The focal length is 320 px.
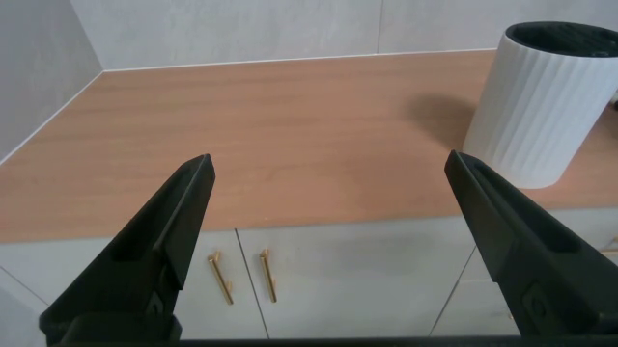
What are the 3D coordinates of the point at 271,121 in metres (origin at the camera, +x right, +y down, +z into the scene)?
(-0.066, -0.104, 0.584)

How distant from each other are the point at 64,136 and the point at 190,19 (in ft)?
1.263

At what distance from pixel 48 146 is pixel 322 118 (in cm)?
49.2

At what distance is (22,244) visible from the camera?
0.431 meters

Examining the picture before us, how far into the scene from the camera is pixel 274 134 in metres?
0.552

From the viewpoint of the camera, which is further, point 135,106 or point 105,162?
point 135,106

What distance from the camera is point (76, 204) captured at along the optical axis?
0.441 metres

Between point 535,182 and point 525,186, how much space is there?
1.2cm

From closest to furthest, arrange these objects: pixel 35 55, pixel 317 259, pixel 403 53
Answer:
1. pixel 317 259
2. pixel 35 55
3. pixel 403 53

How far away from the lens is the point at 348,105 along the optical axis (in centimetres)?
62.1

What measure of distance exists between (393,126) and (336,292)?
319 millimetres

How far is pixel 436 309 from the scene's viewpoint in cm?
67.4

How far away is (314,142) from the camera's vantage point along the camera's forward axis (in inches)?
20.85

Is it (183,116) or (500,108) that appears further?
(183,116)

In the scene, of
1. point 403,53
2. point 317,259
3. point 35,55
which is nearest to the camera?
point 317,259

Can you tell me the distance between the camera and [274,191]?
0.444 m

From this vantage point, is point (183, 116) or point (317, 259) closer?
point (317, 259)

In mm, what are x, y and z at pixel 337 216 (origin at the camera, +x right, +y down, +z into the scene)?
(39, 49, 408)

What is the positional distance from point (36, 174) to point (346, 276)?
527mm

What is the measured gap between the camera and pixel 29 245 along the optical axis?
43.1 cm

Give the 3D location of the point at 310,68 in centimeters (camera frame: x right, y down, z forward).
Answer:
(0.7, -26.8, 77.1)

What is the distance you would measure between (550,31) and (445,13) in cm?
44.6

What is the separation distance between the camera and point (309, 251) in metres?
0.471
